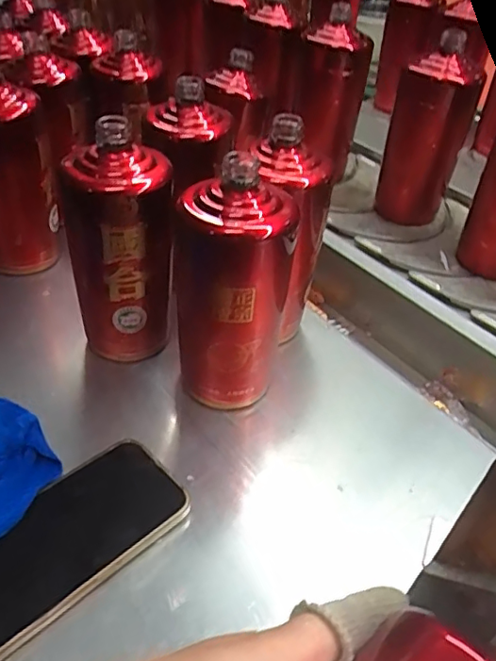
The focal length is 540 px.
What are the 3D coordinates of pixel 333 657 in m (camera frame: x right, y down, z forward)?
(0.032, 0.123, 0.206)

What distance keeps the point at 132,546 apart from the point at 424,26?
742mm

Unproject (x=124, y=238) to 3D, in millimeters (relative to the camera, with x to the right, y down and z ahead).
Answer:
(-88, -66, 388)

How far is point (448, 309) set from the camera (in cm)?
51.3

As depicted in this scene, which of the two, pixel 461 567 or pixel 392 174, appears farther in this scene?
pixel 392 174

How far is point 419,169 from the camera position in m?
0.587

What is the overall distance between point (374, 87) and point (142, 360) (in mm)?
605

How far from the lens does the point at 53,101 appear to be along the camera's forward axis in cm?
52.5

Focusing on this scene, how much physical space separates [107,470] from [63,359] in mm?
208

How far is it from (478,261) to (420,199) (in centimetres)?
10.3

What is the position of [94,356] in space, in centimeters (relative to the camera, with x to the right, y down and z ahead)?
(-13.9, 2.4, 49.2)

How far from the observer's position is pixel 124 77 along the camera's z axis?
555 mm

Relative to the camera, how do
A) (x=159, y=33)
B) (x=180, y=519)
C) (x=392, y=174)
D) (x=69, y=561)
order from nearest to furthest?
(x=69, y=561), (x=180, y=519), (x=392, y=174), (x=159, y=33)

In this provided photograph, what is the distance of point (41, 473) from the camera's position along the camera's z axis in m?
0.382

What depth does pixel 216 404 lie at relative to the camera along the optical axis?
443 millimetres

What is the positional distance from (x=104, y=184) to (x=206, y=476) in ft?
0.725

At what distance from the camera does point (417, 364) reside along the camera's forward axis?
0.528 m

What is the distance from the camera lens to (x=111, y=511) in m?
0.357

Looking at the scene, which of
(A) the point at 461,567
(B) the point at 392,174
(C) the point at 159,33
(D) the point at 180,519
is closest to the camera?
(A) the point at 461,567

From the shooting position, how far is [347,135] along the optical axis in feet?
2.102

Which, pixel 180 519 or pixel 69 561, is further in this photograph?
pixel 180 519

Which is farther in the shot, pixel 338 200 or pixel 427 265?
pixel 338 200

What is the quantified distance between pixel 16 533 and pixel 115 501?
0.204 feet
